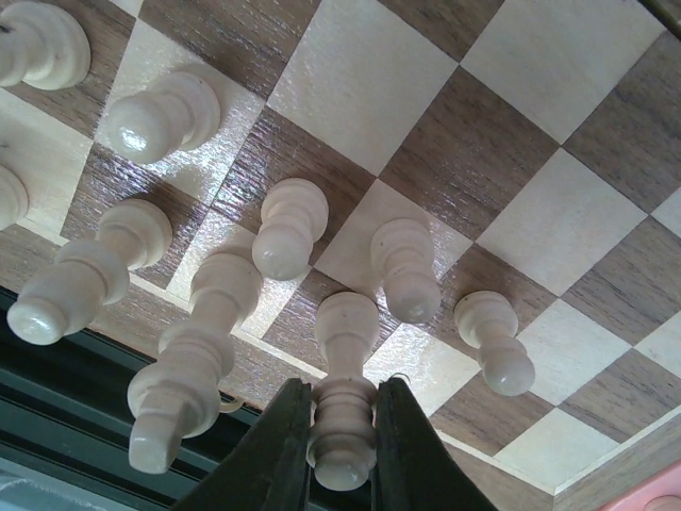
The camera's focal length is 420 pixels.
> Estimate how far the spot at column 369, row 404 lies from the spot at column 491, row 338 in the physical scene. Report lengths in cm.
3.5 cm
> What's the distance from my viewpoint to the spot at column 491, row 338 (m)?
0.102 m
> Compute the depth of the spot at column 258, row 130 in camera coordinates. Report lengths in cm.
9.6 cm
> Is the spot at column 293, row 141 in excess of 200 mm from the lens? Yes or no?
No
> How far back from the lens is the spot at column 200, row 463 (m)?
0.192 m
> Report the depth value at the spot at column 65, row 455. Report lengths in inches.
7.6 in
